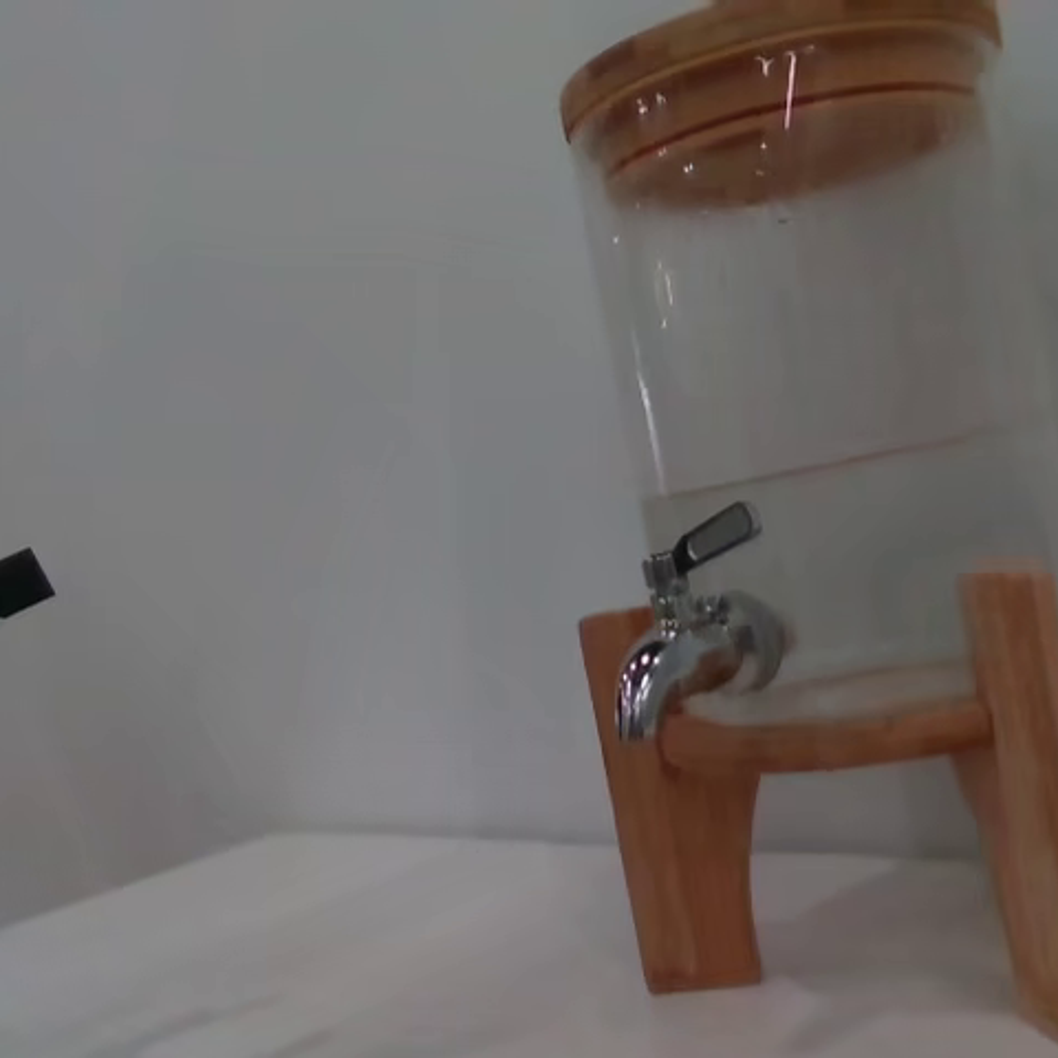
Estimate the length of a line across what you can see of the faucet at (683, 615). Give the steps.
Real span ≈ 4.6 cm
Opposite edges: (656, 553), (716, 688)
Apparent span = √((716 − 656)² + (688 − 553)²) = 148 px
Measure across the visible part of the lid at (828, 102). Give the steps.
Real span ≈ 13.4 cm
Opposite edges: (563, 102), (977, 102)
Apparent span = 977 − 563 = 414 px
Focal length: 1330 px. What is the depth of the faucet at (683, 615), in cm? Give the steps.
Distance from the camera = focal length × real span ÷ apparent span = 1330 × 4.6 ÷ 148 = 41.3 cm
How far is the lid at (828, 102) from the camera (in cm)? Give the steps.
Distance from the camera = focal length × real span ÷ apparent span = 1330 × 13.4 ÷ 414 = 43.0 cm
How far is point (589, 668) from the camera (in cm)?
49.3
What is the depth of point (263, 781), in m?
0.942
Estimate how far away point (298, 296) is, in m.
0.824
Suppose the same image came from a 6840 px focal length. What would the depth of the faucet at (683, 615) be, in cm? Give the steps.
Distance from the camera = focal length × real span ÷ apparent span = 6840 × 4.6 ÷ 148 = 212.6 cm
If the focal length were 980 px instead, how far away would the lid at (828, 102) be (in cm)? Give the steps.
Distance from the camera = focal length × real span ÷ apparent span = 980 × 13.4 ÷ 414 = 31.7 cm
